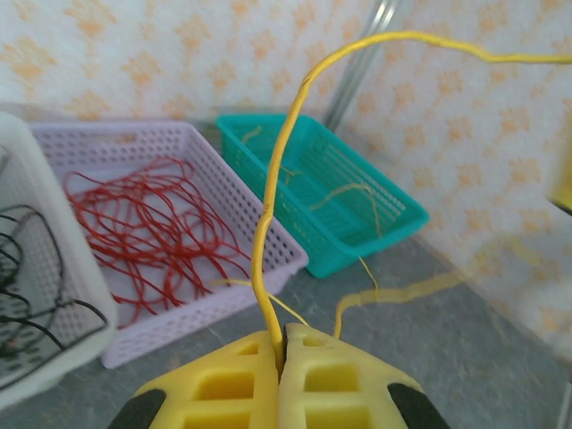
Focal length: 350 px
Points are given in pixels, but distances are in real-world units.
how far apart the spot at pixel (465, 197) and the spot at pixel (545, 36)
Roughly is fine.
Around 12 inches.
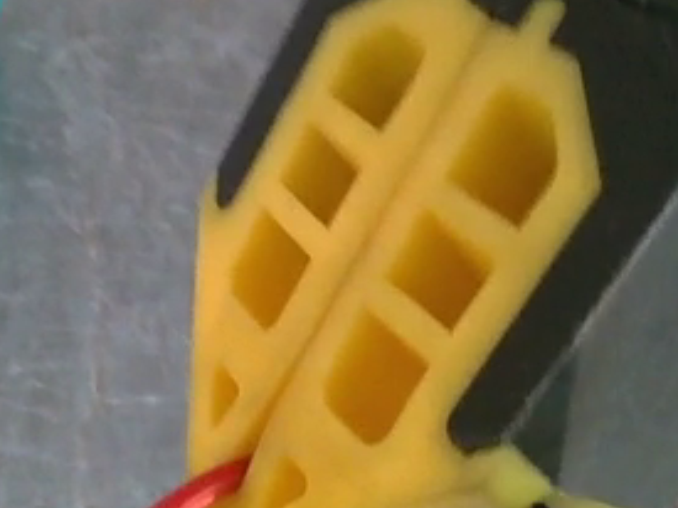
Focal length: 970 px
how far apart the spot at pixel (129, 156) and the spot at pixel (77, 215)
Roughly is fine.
Around 2 inches.
